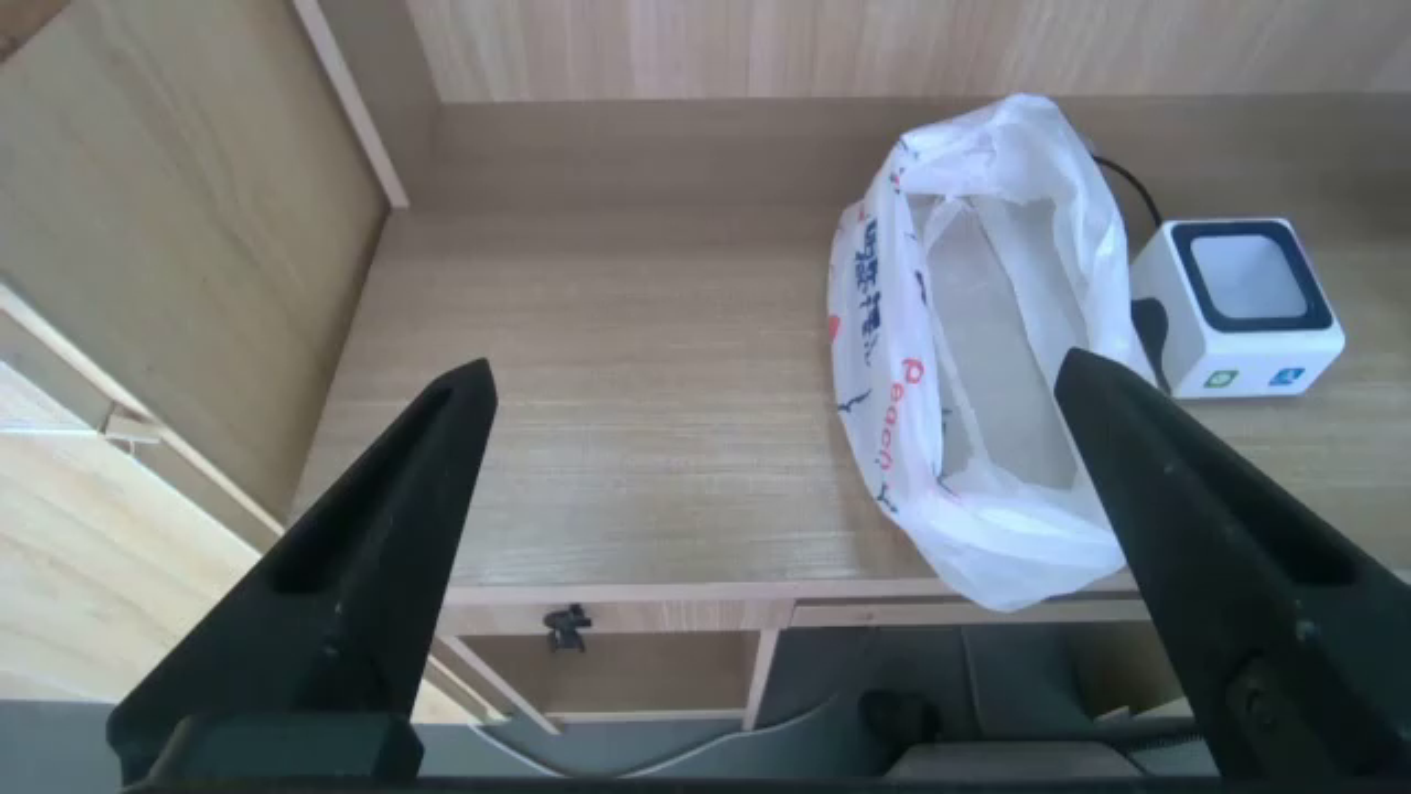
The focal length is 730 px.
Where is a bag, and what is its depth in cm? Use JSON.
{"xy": [977, 265], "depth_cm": 56.5}
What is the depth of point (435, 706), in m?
0.920
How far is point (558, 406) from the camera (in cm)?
49.8
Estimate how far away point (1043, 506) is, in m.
0.361
